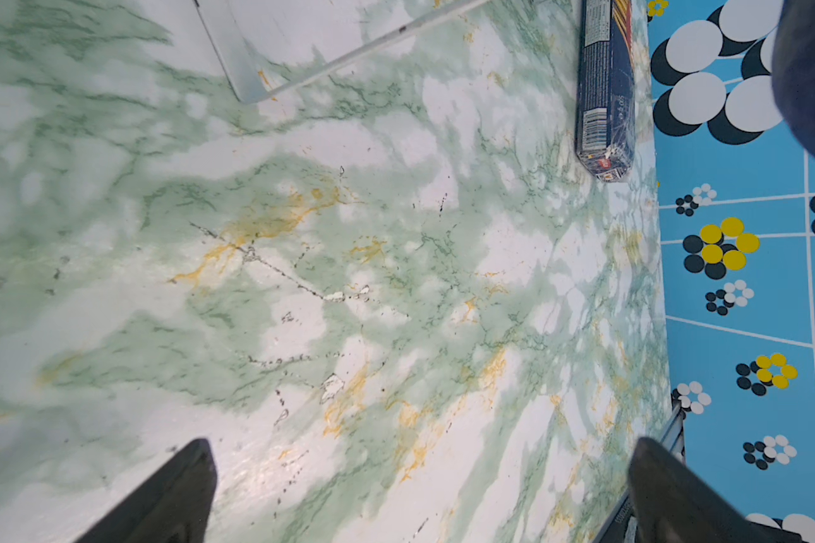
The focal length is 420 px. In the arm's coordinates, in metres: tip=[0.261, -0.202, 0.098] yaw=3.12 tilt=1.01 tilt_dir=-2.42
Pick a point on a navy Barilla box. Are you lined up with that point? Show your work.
Navy Barilla box: pixel (604, 61)
Where the gripper would land if lowered vertically: (226, 394)
Offset right in the picture ≈ 0.338 m
Offset up in the picture ≈ 0.233 m
Picture right, in the arm's axes = (cos(yaw), sin(yaw)) = (cos(3.12), sin(3.12)) = (-1.000, 0.022)
Picture up, in the arm's axes = (-sin(yaw), cos(yaw)) = (-0.022, -1.000)
Move = offset right × picture right + offset up × picture up = 0.338 × (-1.000, 0.022) + 0.233 × (-0.022, -1.000) = (-0.343, -0.226) m
New position = tip + move = (0.261, -0.202) + (-0.343, -0.226) = (-0.082, -0.428) m
Distance to move = √((-0.343)² + (-0.226)²) = 0.411 m
Lined up (within 0.02 m)? 0.411 ≥ 0.02, so no
